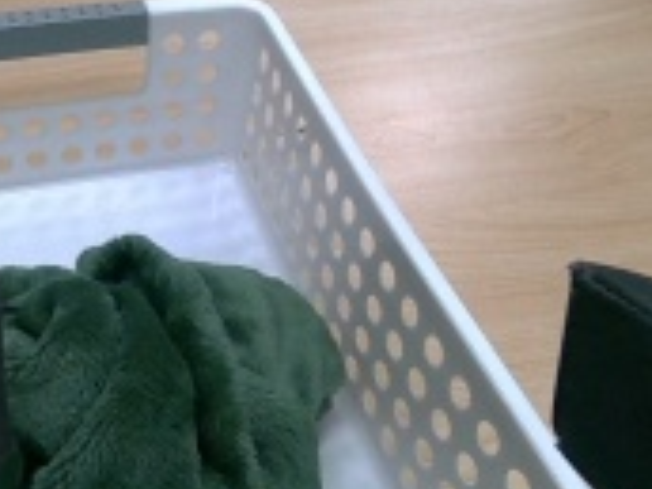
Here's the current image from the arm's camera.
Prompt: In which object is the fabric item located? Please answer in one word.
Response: Basket

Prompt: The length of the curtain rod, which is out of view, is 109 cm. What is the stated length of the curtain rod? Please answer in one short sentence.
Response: The curtain rod is 109 cm long.

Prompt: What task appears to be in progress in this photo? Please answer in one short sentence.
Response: The gripper appears to be placing a cloth into a basket or taking it out.

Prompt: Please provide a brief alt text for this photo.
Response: A soft green cloth lies in a white perforated basket on a wood-grain surface.

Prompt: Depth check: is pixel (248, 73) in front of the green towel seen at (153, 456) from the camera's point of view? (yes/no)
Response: no

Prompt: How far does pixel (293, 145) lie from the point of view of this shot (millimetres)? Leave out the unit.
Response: 295

